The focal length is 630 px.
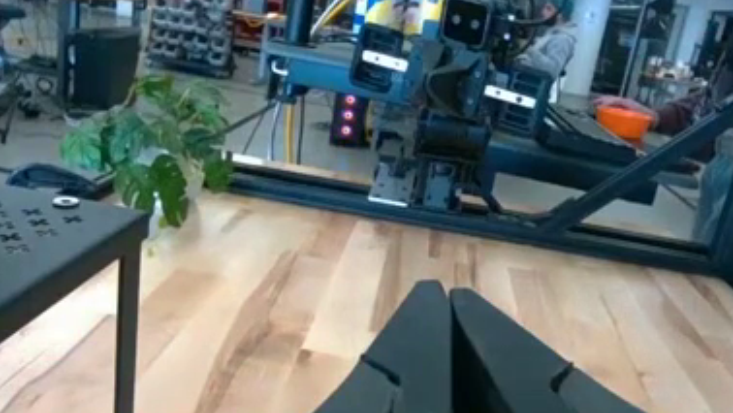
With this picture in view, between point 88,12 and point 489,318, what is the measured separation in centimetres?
505.1

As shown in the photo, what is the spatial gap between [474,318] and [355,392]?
0.089 ft

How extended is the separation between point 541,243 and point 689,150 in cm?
24.5

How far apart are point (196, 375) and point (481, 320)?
0.449 metres

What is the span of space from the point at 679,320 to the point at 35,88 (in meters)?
4.518

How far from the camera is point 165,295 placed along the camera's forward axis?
608 millimetres

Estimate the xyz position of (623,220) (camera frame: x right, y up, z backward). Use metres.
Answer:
(0.446, -0.024, -1.065)

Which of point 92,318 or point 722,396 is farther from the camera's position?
point 722,396

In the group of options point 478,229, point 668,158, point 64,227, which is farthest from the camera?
point 478,229

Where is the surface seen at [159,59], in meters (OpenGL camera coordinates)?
(-1.525, 1.092, -4.715)

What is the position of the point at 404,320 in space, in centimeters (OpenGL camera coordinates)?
(0.6, -1.6, -9.0)

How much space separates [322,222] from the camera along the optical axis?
0.858 metres

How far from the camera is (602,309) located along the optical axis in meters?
0.733

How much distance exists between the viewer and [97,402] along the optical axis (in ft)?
1.448

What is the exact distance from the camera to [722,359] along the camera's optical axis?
2.173 ft

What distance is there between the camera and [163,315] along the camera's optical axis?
0.576 meters

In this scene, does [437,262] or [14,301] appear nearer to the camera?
[14,301]

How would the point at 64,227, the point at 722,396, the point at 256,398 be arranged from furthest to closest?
1. the point at 722,396
2. the point at 256,398
3. the point at 64,227

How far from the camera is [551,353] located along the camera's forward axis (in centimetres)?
7.7

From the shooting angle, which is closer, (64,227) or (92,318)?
(64,227)

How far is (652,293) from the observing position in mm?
801

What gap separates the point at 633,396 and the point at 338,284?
31.6 centimetres

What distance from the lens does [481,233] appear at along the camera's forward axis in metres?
0.943
